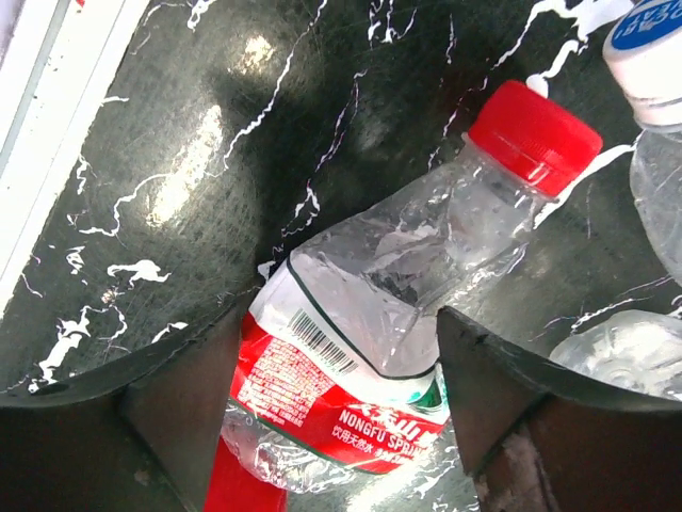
**Question:** To reach the red cap seen at [524, 130], does the labelled bottle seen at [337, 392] need to go left or right, judging by the image? Return JSON.
**Answer:** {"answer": "right"}

**Question:** From the camera's view, does the gripper sit left or right of the blue label? Return JSON.
**Answer:** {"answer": "left"}

**Question:** Is the red cap seen at [524, 130] down or up from the blue label as it appears in the image? Return JSON.
**Answer:** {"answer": "down"}

**Question:** The direction from the blue label to the labelled bottle in the image: down or up? Return JSON.
**Answer:** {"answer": "down"}

